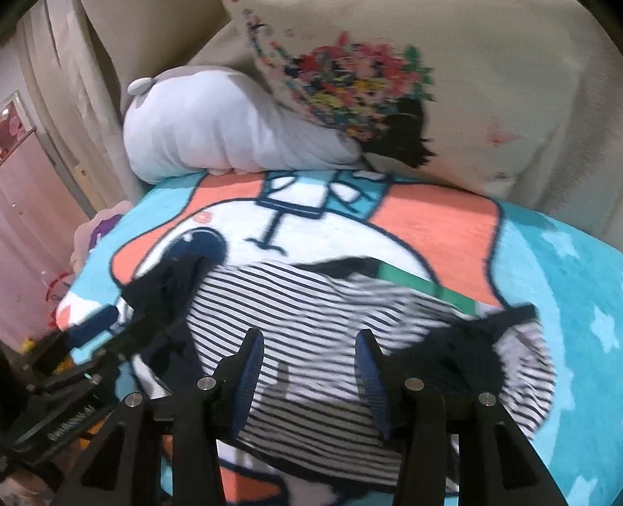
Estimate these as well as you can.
### Is it pixel <330, 213> or pixel <98, 311> that's closer to the camera?
pixel <98, 311>

### Next: pixel <163, 411> or pixel <436, 71>, which is closer to the camera?
pixel <163, 411>

### Let me know whether pixel <203, 154> is farther from the camera than 600 mm.
no

### Pixel <189, 70> and pixel <262, 273>: which of them is farther from the lens?
pixel <189, 70>

### How far off is pixel <163, 411> from pixel <203, 154> in mm?
341 mm

